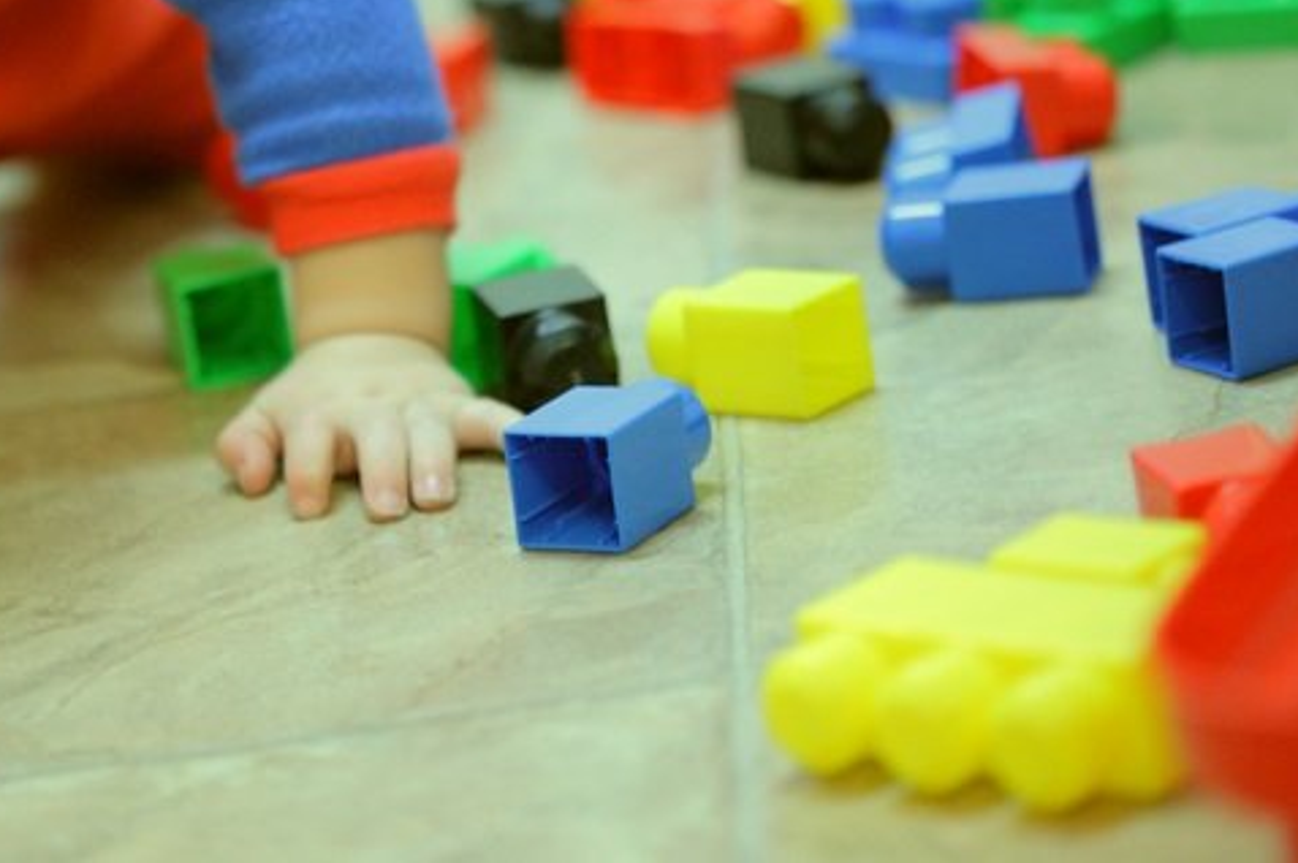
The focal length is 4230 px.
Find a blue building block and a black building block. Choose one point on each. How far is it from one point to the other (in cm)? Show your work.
Blue building block: pixel (606, 465), depth ≈ 96.6 cm
Black building block: pixel (810, 120), depth ≈ 119.2 cm
Gap in the image plane ≈ 10.9 cm
Depth gap = 119.2 − 96.6 = 22.6 cm
Distance = √(gap in the image plane² + depth gap²) = √(10.9² + 22.6²) = 25.1 cm
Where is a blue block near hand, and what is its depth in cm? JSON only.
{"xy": [997, 232], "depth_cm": 107.2}
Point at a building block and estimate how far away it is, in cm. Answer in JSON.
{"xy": [981, 682], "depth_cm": 84.3}
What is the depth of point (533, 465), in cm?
98.3
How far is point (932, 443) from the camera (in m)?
0.995
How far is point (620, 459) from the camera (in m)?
0.965
